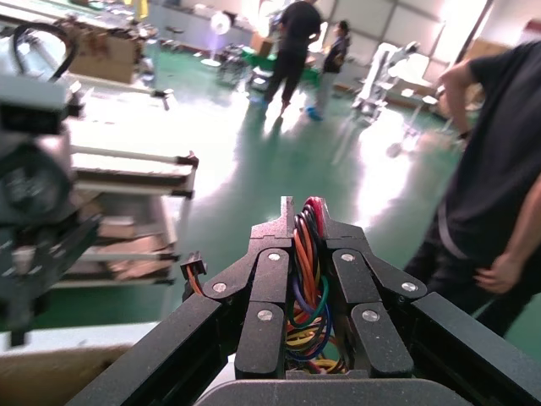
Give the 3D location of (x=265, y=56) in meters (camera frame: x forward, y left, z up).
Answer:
(4.598, 0.056, 1.823)

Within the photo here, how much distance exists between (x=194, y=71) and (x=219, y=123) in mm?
1791

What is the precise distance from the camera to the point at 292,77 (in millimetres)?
4223

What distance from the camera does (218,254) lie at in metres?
2.076

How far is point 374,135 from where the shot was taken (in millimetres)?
5053

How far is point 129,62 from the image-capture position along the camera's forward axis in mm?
1749

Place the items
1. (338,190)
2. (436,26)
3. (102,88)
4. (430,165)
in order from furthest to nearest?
(436,26) → (430,165) → (338,190) → (102,88)

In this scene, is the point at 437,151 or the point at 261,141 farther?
the point at 437,151

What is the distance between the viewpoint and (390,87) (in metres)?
5.419

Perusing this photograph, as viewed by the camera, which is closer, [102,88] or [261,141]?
[102,88]

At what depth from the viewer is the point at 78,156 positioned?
3.373 ft

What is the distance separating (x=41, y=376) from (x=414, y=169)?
4.431 metres

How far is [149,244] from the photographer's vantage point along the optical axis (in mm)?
1318

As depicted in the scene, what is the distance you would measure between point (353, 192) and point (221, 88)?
2.502 meters

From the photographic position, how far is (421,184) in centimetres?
400.0

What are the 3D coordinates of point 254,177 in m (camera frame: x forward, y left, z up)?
(2.987, 0.132, 0.207)

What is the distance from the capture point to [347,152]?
162.99 inches

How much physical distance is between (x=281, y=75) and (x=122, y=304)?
10.983ft

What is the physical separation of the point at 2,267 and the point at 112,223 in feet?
3.757

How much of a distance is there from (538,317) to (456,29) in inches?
190.92

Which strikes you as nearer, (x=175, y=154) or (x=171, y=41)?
(x=175, y=154)

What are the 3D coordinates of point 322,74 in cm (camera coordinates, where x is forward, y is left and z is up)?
(462.8, -65.4, 161.8)

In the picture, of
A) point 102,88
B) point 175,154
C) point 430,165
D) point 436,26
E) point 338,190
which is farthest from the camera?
point 436,26
